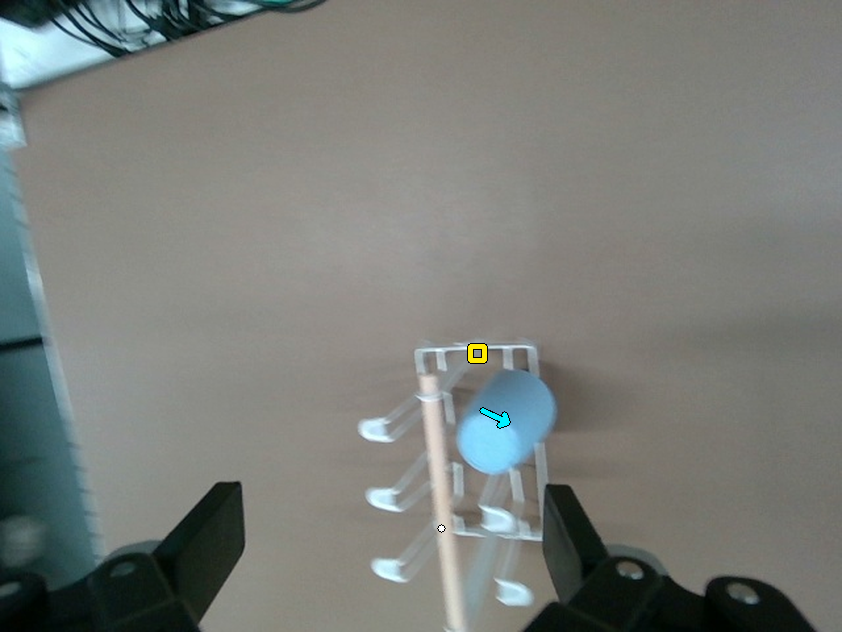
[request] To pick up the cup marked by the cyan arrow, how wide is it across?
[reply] ~2.6 in.
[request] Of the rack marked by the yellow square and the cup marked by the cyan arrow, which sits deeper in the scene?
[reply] The rack.
